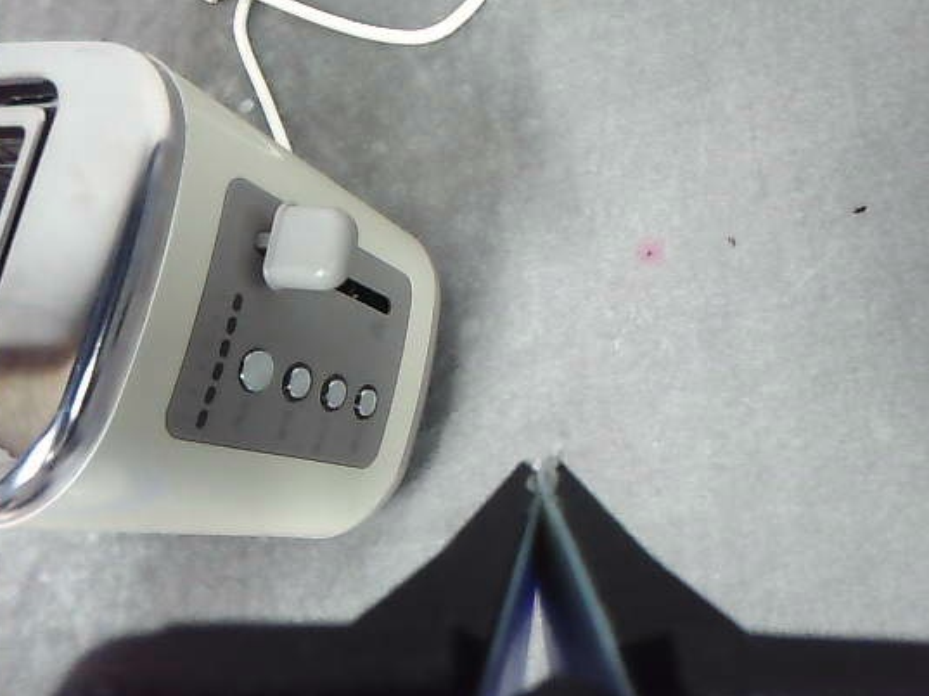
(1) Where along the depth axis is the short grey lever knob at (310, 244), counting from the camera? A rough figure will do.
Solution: Around 24 centimeters.
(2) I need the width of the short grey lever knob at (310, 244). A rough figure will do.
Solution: Approximately 3 centimeters.
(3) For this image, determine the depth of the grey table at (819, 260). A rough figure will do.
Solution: Estimated at 32 centimeters.
